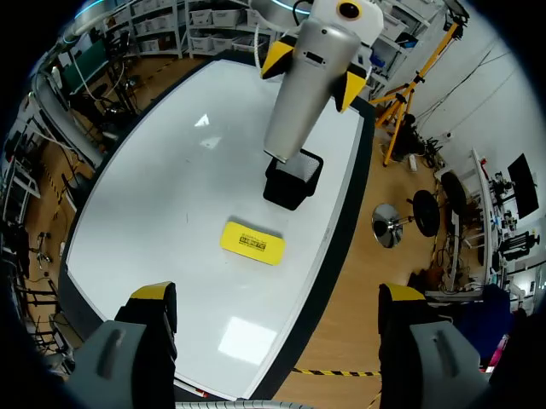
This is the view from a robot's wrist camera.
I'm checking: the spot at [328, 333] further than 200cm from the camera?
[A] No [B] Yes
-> [A]
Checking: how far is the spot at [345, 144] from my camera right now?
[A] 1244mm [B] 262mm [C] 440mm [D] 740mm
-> [C]
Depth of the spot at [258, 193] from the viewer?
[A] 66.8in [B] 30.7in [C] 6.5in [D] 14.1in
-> [D]
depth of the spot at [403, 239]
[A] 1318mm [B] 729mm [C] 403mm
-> [A]
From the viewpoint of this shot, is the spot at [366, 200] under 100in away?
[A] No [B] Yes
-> [B]
